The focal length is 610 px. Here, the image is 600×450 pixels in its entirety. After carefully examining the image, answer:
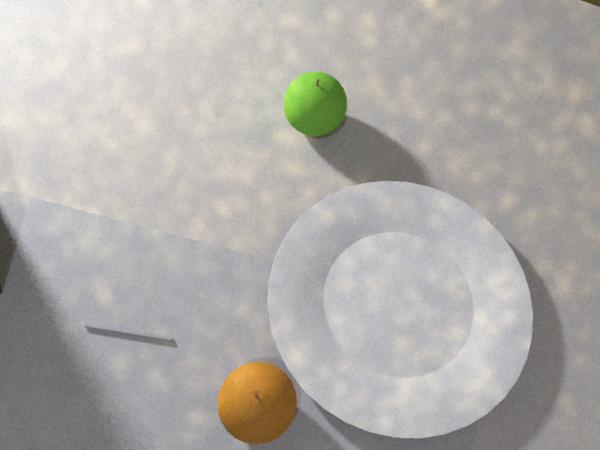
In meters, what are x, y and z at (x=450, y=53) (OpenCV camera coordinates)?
(0.185, -0.211, 0.743)

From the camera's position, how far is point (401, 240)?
2.057ft

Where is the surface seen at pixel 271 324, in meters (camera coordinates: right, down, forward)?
(-0.026, 0.094, 0.572)

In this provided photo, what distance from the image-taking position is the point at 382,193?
2.096 ft

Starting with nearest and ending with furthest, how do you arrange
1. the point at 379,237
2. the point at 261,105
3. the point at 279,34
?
the point at 379,237
the point at 261,105
the point at 279,34

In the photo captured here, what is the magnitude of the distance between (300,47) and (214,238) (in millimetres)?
269

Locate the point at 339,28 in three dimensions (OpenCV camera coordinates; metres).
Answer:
(0.049, -0.244, 0.751)

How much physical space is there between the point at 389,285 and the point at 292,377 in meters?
0.13

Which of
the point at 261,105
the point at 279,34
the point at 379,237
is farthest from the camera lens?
the point at 279,34

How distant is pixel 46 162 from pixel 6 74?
13.1 cm

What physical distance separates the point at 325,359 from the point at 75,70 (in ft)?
1.44

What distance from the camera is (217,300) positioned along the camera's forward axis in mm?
595

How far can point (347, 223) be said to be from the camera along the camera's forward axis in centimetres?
62.5

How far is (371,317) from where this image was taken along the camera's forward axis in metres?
0.59

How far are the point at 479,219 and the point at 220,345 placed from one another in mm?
295

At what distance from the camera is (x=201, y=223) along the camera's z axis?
0.63 m

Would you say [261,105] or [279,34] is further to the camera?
[279,34]

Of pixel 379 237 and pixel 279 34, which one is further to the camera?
pixel 279 34

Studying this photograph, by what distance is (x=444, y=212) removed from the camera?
0.63m

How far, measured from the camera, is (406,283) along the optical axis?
0.61 m

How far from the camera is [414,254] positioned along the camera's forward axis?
62.1 cm

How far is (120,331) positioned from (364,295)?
236mm
